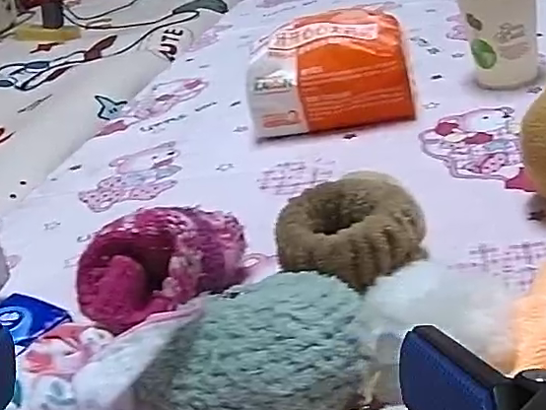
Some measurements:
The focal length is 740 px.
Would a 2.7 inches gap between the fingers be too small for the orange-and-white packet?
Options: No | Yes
Yes

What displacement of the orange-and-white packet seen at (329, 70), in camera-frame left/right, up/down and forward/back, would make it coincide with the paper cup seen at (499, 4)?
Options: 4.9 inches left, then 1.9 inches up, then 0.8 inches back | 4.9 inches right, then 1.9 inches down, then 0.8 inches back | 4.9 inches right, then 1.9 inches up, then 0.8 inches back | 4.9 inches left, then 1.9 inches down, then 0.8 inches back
4.9 inches right, then 1.9 inches up, then 0.8 inches back

